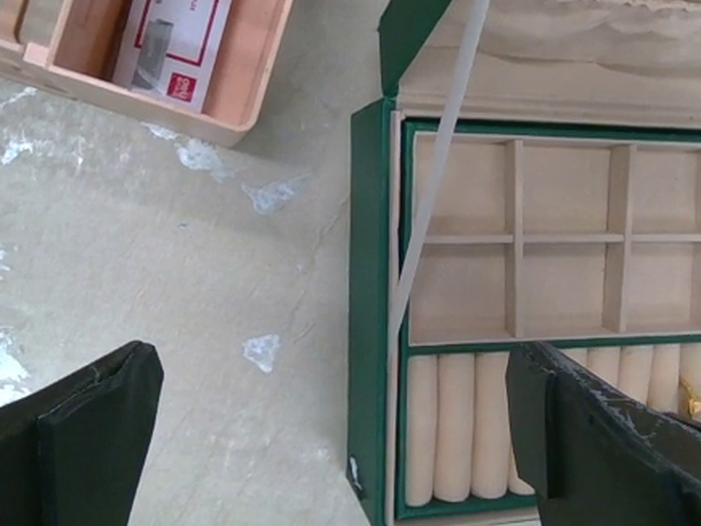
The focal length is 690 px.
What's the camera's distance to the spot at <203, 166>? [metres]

0.301 metres

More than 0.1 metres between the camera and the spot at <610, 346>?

Yes

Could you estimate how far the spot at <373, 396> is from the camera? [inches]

10.7 inches

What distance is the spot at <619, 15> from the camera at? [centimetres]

22.4 centimetres

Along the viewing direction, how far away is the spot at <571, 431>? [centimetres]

11.2 centimetres

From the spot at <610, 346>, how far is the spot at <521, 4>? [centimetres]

14.8 centimetres

